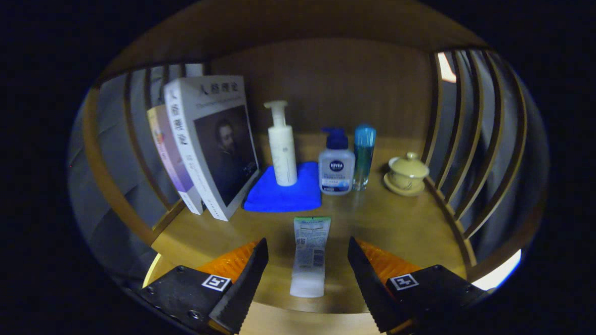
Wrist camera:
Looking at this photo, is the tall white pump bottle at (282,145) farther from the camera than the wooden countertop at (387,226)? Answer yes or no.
Yes
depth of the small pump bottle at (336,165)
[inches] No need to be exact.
10 inches
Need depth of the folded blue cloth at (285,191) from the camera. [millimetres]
291 millimetres
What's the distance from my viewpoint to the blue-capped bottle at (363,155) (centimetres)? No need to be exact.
26 centimetres
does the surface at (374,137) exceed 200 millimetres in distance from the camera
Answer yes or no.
Yes
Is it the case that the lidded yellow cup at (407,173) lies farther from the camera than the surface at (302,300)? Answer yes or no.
Yes
